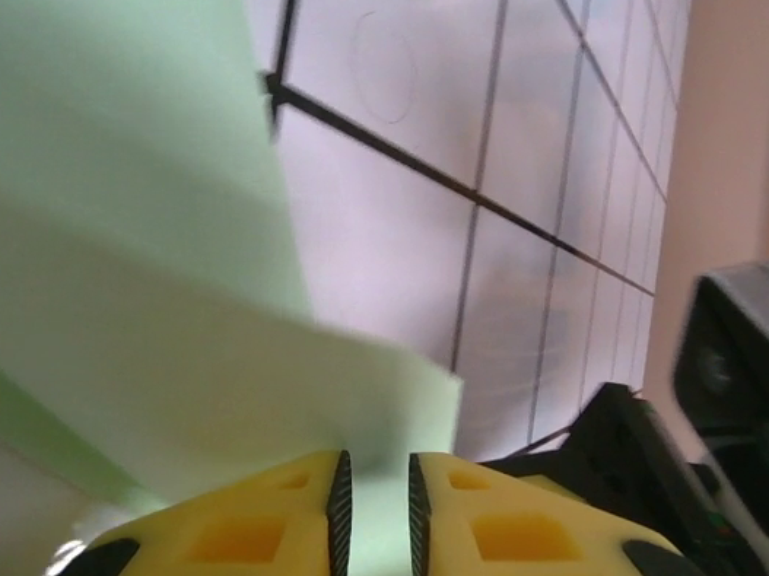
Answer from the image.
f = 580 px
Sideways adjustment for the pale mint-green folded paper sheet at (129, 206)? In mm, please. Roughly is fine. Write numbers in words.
Thirty-eight millimetres to the left.
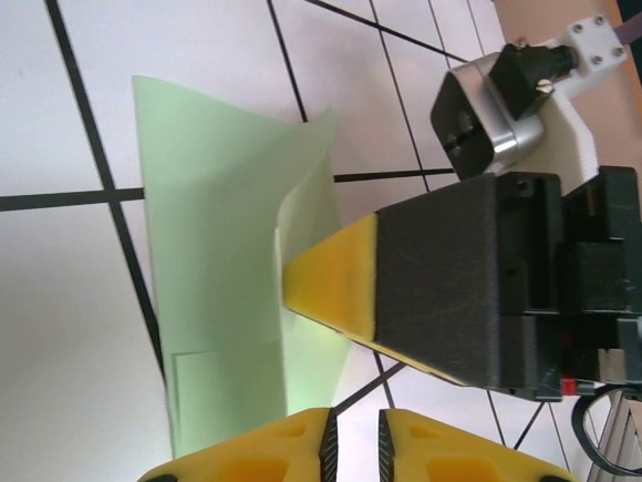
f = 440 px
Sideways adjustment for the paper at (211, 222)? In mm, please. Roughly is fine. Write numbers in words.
Fifty-three millimetres to the left.
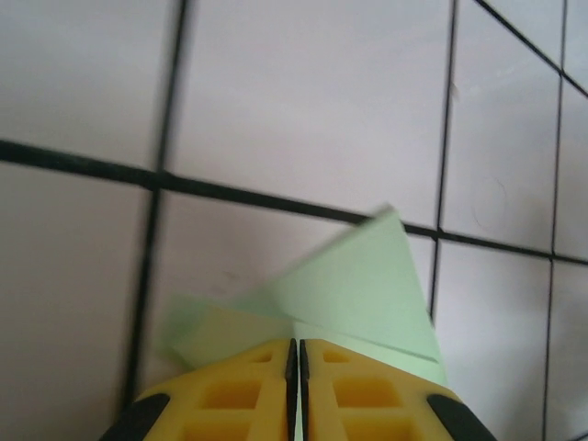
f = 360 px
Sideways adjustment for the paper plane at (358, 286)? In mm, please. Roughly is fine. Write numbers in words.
Nineteen millimetres to the right.
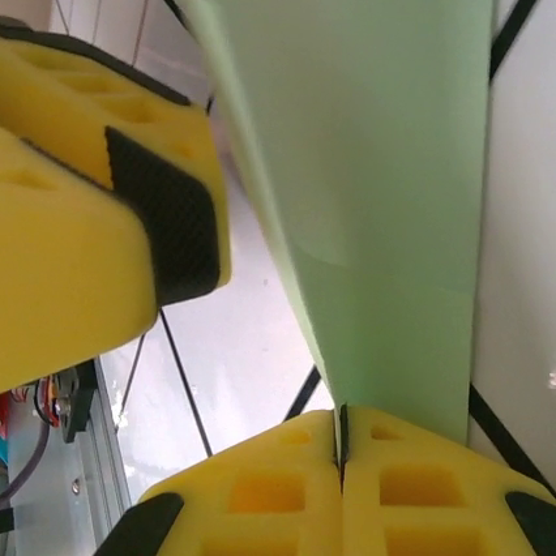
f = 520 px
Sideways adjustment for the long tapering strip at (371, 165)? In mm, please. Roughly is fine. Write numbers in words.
Five millimetres to the right.
